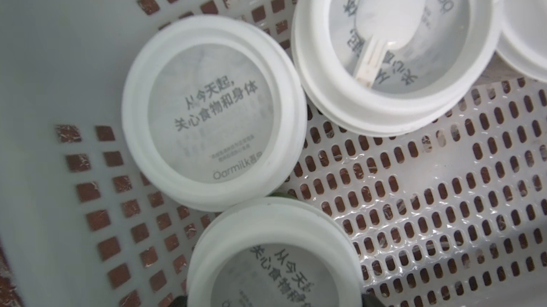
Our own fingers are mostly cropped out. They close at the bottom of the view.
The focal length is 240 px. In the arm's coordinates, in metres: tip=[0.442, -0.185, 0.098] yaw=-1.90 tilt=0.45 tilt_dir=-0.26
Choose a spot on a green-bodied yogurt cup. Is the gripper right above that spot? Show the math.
Green-bodied yogurt cup: at (265, 252)
Going straight down, the gripper lands at: (273, 304)
Gap right in the image ≈ -0.003 m
Gap up in the image ≈ 0.022 m
Image right, in the arm's axes = (cos(yaw), sin(yaw)) = (cos(-1.90), sin(-1.90)) = (-0.323, -0.946)
Image up, in the arm's axes = (-sin(yaw), cos(yaw)) = (0.946, -0.323)
Move = gap right · image right + gap up · image up = -0.003 · (-0.323, -0.946) + 0.022 · (0.946, -0.323) = (0.022, -0.004) m
New position = tip + move = (0.442, -0.185) + (0.022, -0.004) = (0.464, -0.189) m
Distance to move = √(0.022² + (-0.004)²) = 0.022 m
Lined up (within 0.02 m)? 0.022 ≥ 0.02, so no
